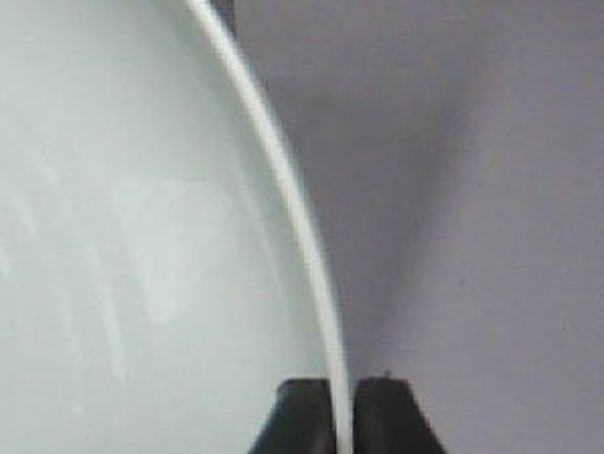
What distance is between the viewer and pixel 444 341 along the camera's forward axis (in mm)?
1535

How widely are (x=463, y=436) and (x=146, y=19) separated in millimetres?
1317

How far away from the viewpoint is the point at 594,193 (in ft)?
5.941

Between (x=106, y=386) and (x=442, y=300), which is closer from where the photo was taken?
(x=106, y=386)

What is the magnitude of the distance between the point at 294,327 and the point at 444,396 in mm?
1350

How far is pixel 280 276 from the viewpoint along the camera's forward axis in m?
0.136

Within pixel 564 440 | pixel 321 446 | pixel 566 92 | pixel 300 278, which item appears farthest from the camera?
pixel 566 92

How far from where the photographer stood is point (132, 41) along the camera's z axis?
5.43 inches

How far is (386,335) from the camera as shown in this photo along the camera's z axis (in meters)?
1.545

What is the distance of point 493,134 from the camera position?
1.966 metres

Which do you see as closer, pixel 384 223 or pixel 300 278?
pixel 300 278

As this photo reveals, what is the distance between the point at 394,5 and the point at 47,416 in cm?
234.2

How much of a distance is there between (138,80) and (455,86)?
2020 millimetres

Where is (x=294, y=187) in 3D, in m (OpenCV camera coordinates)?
(-0.001, -0.005, 0.121)

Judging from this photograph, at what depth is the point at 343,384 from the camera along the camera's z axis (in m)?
0.115

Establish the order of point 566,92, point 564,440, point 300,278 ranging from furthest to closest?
point 566,92, point 564,440, point 300,278

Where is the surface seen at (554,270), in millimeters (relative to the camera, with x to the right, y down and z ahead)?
(420, 73, 1655)

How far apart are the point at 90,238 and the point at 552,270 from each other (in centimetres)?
157.7

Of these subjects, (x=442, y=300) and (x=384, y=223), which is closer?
(x=442, y=300)

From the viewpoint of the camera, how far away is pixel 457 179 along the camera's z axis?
6.096 ft

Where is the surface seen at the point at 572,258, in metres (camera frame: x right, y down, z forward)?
(0.456, 0.053, 1.676)

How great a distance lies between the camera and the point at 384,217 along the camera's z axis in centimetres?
177.3

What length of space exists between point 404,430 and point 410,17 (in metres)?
2.321
